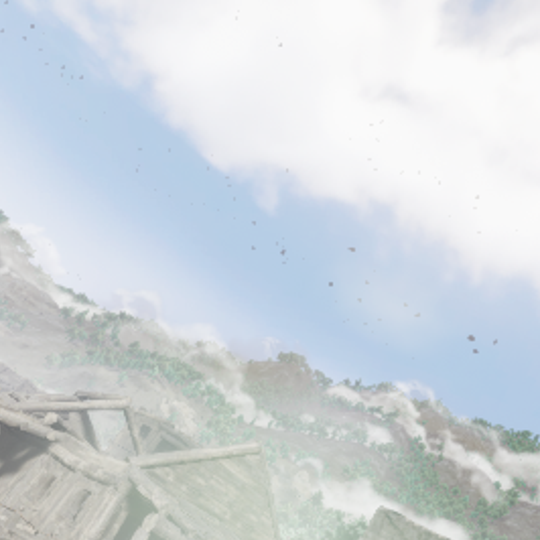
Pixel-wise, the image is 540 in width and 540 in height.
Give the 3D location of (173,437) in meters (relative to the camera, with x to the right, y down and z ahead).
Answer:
(-6.22, 11.72, 44.27)

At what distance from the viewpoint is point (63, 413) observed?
2884 centimetres

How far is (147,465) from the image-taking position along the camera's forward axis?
20424mm

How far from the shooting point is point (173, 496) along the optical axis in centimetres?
2080

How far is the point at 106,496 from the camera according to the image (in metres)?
19.3

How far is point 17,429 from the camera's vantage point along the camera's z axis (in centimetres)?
2245

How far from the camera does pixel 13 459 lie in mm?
23959

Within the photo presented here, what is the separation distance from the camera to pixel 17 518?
17.6m

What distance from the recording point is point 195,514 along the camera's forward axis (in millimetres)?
20214

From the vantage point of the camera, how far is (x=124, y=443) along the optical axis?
144 ft
